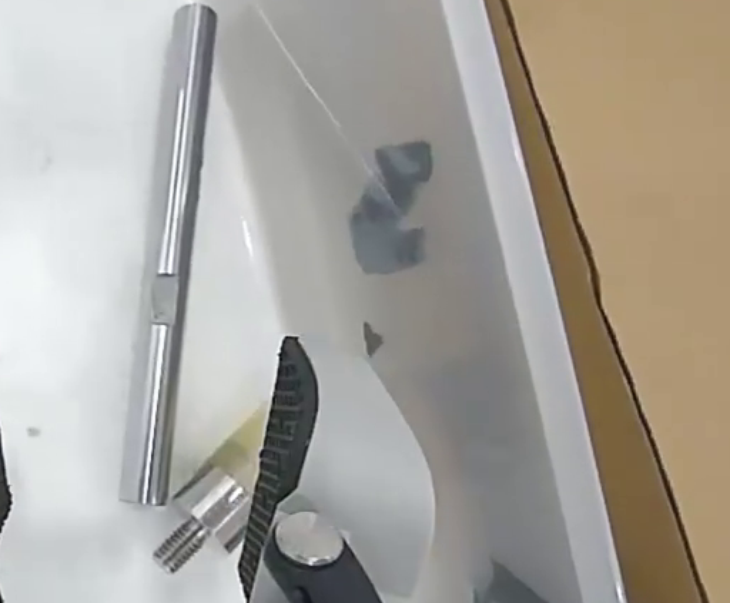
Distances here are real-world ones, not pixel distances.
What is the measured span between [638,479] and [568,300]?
0.122 ft

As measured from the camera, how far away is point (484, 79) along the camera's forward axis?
150 millimetres

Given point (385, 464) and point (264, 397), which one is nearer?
point (385, 464)

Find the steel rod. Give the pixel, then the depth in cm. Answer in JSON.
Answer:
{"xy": [174, 245], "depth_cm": 19.7}

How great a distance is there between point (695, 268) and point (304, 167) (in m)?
0.118

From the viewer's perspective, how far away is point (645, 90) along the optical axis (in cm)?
24.5

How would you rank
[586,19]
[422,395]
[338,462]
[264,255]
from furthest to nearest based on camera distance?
[586,19]
[264,255]
[422,395]
[338,462]

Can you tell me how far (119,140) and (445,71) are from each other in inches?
4.07

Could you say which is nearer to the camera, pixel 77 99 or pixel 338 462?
pixel 338 462

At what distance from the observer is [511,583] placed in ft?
0.518

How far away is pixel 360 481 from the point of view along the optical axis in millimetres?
87

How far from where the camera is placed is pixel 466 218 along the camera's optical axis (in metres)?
0.154

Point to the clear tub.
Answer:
[522, 221]

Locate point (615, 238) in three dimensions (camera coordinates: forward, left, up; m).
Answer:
(0.222, -0.066, 0.016)

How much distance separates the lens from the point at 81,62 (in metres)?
0.204

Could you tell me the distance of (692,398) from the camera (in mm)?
218

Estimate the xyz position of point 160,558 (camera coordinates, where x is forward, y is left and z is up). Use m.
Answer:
(0.179, 0.057, -0.072)

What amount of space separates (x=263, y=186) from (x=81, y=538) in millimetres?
120

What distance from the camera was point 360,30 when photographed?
174mm
